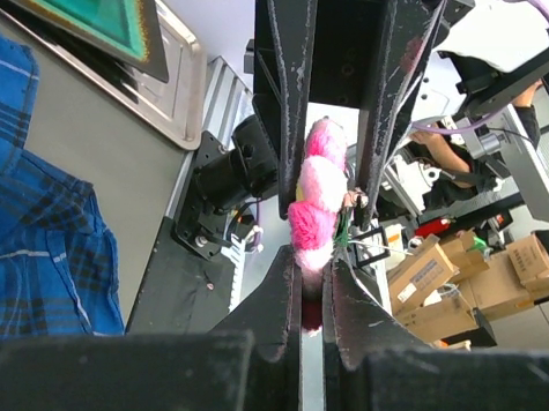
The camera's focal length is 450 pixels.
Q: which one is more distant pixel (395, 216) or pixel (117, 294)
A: pixel (395, 216)
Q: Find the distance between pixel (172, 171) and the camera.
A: about 0.553 m
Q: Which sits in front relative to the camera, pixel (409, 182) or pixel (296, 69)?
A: pixel (296, 69)
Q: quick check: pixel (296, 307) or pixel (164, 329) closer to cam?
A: pixel (296, 307)
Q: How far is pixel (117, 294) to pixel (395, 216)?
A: about 1.318 m
